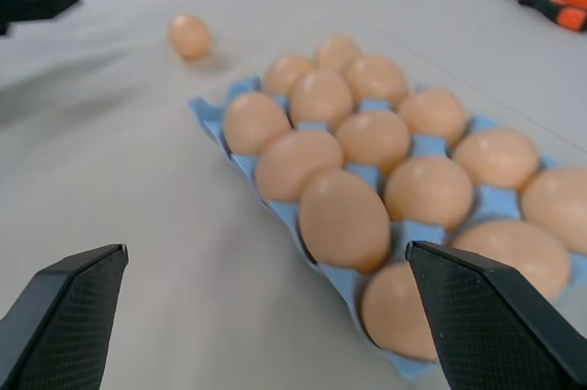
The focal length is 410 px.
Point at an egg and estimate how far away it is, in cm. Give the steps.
Pixel: (343, 218)
Endpoints: (299, 215), (389, 225)
Size in pixels = √((389 − 299)² + (225 − 215)²) = 91 px
Actual size ≈ 4.1 cm
Depth = focal length × actual size / size in pixels = 410 × 4.1 / 91 = 18.5 cm
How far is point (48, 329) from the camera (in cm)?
6.2
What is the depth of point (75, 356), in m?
0.070
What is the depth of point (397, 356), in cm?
15.3
